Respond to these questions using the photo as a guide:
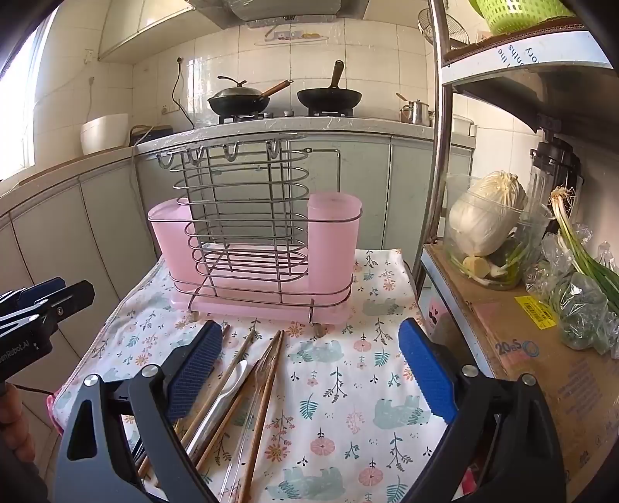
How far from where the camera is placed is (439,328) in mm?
508

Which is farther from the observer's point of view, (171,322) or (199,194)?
(199,194)

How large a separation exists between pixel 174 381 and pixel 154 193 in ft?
3.88

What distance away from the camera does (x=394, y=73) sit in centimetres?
106.1

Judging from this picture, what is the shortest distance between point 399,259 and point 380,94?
1229mm

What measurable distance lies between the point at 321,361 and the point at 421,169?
2.795ft

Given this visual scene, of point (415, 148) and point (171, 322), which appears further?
point (415, 148)

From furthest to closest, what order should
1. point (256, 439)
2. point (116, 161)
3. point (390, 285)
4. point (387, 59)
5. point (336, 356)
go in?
point (387, 59) > point (116, 161) > point (390, 285) > point (336, 356) > point (256, 439)

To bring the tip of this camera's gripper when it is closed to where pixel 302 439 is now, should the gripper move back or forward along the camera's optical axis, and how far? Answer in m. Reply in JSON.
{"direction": "forward", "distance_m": 0.050}

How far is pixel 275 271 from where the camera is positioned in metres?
0.35

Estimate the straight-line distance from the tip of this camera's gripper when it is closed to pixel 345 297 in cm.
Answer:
17.6

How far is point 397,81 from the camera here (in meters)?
1.08

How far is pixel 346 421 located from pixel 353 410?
0.62 inches

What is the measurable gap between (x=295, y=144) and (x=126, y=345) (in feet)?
2.70

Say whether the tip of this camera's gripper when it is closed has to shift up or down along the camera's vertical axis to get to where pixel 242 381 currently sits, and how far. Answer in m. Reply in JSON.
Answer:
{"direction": "down", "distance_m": 0.100}

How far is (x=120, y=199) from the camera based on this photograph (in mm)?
805

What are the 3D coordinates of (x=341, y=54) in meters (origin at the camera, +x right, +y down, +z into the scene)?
(0.185, -1.191, 1.033)

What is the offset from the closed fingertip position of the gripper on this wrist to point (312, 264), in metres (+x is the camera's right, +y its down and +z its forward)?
(0.001, -0.026, 0.142)

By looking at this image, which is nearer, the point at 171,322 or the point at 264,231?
the point at 171,322

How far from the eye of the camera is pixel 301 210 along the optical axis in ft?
3.17

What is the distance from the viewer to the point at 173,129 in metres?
1.29

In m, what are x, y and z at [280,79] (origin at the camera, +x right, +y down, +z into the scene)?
(-0.181, -1.051, 1.137)

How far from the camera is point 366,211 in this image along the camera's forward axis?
0.94 m

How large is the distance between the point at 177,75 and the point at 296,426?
188.8cm

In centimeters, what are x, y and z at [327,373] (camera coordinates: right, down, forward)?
(2.0, 13.4, 24.7)

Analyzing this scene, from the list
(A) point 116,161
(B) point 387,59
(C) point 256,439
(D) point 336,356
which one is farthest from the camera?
(B) point 387,59

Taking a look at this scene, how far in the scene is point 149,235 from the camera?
105.5 cm
